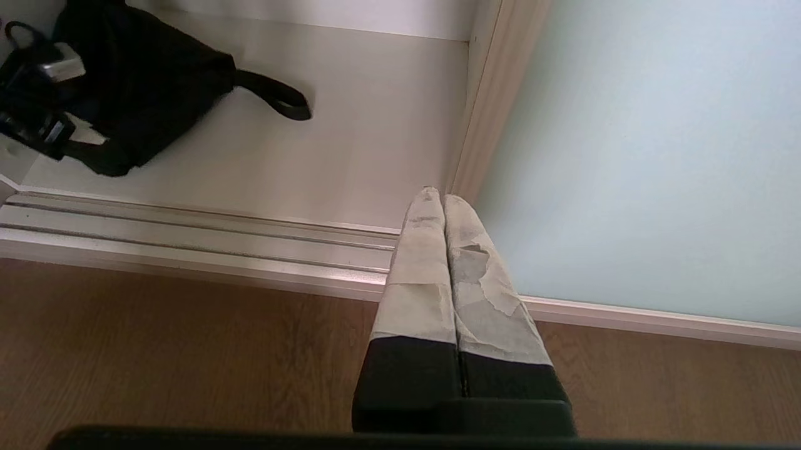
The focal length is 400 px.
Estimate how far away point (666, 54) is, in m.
0.211
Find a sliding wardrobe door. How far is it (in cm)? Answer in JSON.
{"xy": [658, 157], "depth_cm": 28.8}
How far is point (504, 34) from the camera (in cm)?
21.2
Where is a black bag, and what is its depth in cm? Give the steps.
Pixel: (138, 82)
Endpoints: (106, 176), (179, 30)
Apparent size = sqrt((179 - 106)**2 + (176 - 30)**2) = 163 px
True size ~ 29.2 cm
Depth = focal length * true size / apparent size = 400 * 29.2 / 163 = 71.7 cm
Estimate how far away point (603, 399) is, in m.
0.654
